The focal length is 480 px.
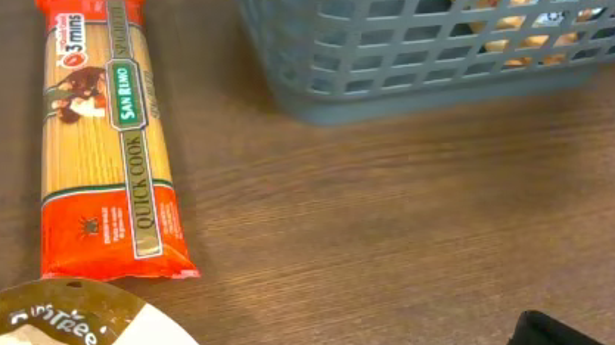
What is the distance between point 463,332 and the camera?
12.05 inches

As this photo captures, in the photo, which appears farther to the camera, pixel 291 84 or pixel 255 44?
pixel 255 44

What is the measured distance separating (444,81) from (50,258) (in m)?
0.32

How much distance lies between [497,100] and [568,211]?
12.4cm

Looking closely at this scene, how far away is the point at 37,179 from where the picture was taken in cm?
32.8

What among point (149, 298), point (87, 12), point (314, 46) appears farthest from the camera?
point (87, 12)

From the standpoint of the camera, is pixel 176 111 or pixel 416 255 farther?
pixel 176 111

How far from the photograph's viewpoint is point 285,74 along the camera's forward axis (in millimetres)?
377

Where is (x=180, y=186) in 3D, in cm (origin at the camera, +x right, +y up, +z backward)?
(-9.3, -1.0, -34.3)

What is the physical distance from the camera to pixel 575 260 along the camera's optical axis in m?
0.35

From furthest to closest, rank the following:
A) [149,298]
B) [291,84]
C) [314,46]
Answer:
[291,84]
[314,46]
[149,298]

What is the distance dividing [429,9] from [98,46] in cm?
26.0

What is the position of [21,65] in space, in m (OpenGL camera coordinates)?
(-0.252, 0.094, -0.399)

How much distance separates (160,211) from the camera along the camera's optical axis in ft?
0.97

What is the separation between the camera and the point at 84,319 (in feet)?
0.72

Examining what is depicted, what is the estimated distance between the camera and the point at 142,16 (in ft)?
1.41

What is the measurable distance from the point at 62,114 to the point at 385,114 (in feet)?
0.85

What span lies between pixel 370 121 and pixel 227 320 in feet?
0.69

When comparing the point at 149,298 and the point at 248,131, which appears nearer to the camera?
the point at 149,298

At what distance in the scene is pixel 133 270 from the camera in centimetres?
27.3

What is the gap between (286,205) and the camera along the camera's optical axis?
0.35 m

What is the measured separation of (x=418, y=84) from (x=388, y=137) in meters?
0.05

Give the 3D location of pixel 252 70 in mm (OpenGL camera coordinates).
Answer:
(-51, 94, -438)
